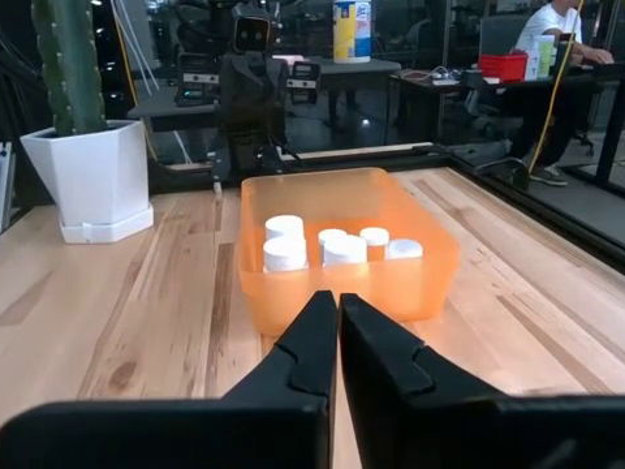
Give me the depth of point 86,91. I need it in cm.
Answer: Its depth is about 50.9 cm.
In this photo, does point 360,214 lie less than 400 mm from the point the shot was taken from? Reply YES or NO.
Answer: NO
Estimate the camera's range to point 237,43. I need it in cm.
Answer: The depth is 52.6 cm.
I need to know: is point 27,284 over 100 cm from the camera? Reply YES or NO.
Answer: NO
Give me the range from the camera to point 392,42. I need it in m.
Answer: 3.210 m from the camera.
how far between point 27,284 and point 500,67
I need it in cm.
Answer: Close to 258.9 cm.
